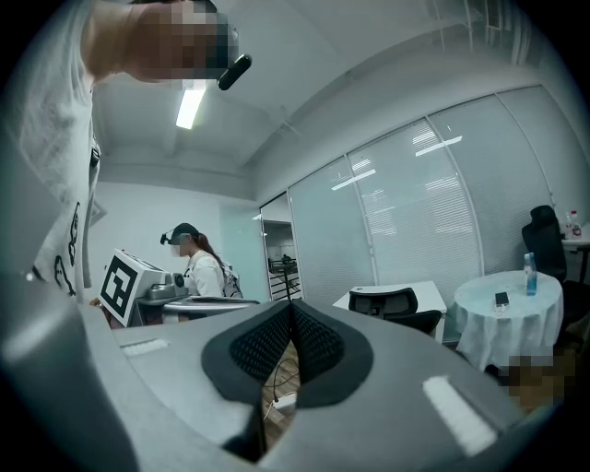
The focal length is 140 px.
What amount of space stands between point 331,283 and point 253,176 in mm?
3086

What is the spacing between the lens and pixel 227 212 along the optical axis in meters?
2.710

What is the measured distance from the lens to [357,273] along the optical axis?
1670 mm

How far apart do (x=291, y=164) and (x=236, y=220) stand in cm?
160.7

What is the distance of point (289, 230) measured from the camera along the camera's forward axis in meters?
3.363

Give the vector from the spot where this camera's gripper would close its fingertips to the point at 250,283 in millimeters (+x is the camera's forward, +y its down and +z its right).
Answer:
(2667, 972, -924)

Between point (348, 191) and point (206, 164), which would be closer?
point (348, 191)

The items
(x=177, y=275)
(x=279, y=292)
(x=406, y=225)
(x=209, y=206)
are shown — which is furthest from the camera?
(x=279, y=292)

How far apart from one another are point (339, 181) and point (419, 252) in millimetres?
1355

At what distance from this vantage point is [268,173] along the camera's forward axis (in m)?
2.990

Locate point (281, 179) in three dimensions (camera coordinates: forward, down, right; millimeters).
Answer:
(2693, -1114, -262)

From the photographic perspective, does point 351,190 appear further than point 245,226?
No

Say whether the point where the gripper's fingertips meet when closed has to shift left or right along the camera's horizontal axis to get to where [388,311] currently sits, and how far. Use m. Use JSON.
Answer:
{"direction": "right", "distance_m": 0.465}

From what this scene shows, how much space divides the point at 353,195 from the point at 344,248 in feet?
2.329

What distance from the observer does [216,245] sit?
243.8 cm

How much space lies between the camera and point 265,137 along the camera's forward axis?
2.563 meters

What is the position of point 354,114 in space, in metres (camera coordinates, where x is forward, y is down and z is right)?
(1.649, -1.833, 0.912)

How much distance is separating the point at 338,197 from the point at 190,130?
9.671 ft

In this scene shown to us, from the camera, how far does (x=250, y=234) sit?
300.4 cm

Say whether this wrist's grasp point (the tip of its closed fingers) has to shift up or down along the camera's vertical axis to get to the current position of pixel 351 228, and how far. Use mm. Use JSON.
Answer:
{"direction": "up", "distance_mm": 138}

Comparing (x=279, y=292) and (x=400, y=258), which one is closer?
(x=400, y=258)

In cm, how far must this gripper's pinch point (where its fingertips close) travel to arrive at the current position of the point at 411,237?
171.3

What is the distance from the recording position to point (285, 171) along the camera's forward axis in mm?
2625

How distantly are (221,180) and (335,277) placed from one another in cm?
292.3

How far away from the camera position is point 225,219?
2.652 m

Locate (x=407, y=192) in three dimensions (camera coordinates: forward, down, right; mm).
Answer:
(1282, -475, 1255)

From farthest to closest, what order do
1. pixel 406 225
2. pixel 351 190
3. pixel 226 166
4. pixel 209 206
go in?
pixel 226 166, pixel 209 206, pixel 351 190, pixel 406 225
